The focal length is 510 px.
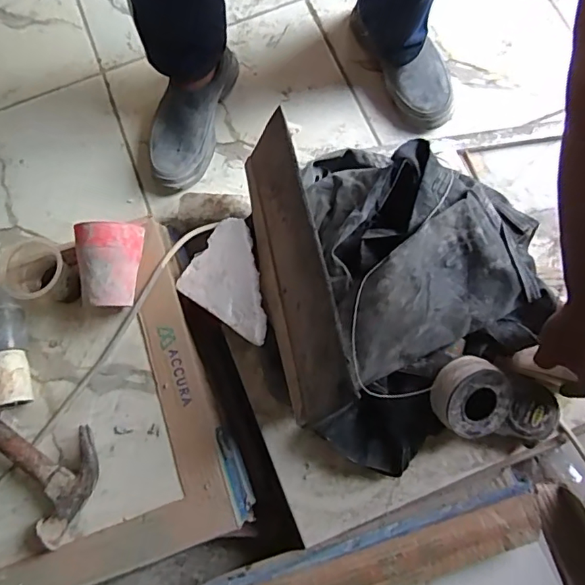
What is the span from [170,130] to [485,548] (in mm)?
729

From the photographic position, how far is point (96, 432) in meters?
0.620

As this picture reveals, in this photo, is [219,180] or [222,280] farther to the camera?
[219,180]

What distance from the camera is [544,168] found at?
84.5 cm

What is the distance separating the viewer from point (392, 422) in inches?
23.50

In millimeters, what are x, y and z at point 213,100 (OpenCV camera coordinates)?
(-130, -321, 832)

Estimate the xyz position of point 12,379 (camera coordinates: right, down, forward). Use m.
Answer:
(-0.325, 0.099, 0.598)

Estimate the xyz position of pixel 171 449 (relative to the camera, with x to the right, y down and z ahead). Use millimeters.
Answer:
(-142, 183, 610)

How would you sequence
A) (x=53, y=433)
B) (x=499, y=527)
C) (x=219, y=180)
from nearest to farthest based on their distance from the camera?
(x=499, y=527) < (x=53, y=433) < (x=219, y=180)

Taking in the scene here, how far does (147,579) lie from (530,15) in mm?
1146

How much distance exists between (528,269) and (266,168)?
0.346 m

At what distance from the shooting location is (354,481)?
62.5cm

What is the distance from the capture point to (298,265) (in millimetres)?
568

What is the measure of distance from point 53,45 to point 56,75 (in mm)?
65

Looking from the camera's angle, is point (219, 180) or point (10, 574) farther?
point (219, 180)

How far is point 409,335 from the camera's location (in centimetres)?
57.9

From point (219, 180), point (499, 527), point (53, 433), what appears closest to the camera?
point (499, 527)

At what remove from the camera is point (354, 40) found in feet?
2.975

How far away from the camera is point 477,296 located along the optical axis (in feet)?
1.973

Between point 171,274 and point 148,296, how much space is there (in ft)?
0.131

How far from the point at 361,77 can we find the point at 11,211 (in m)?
0.652

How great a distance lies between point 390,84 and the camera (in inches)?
33.21
